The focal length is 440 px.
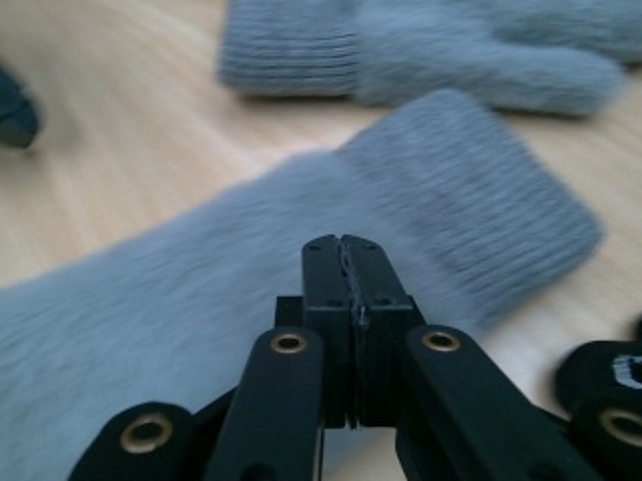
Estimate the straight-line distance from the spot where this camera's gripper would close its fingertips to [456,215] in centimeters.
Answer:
6.9

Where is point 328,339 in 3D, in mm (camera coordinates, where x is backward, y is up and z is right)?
(-76, -17, 1)

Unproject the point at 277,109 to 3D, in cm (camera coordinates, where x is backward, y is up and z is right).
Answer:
(-20.9, 6.3, -2.1)

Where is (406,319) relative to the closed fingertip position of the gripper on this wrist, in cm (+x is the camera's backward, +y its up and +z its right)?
(3.7, -0.7, 1.1)

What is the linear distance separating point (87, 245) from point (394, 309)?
14.3 centimetres

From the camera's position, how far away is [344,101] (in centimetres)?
21.0

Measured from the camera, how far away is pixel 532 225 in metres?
0.16

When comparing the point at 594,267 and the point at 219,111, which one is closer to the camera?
the point at 594,267

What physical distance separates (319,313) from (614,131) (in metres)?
0.19

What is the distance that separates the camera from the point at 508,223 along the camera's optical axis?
159 mm

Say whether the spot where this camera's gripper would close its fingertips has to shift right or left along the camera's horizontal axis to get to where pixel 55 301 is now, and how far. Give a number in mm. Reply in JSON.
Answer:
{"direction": "left", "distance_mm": 95}

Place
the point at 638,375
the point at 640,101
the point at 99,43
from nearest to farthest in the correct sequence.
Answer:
the point at 638,375, the point at 640,101, the point at 99,43

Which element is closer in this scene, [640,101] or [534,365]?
[534,365]

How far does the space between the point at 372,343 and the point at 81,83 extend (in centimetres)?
22.6

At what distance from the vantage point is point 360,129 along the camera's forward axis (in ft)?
0.66

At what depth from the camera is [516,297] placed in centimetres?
15.1

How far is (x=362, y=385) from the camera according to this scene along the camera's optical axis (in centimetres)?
7.5

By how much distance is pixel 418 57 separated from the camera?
0.19 metres

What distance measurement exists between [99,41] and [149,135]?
0.09 metres

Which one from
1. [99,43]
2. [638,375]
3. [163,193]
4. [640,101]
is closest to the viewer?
[638,375]

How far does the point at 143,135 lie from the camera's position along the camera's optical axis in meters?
0.20

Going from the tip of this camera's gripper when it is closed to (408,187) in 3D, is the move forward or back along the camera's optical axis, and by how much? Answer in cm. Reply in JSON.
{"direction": "forward", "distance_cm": 5.7}

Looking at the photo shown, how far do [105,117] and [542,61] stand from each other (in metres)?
0.20

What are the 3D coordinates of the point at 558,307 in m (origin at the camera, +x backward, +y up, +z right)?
(-0.154, -0.023, 0.082)

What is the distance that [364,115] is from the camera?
0.674 feet

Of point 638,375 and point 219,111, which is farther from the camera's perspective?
point 219,111

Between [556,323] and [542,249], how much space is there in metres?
0.03
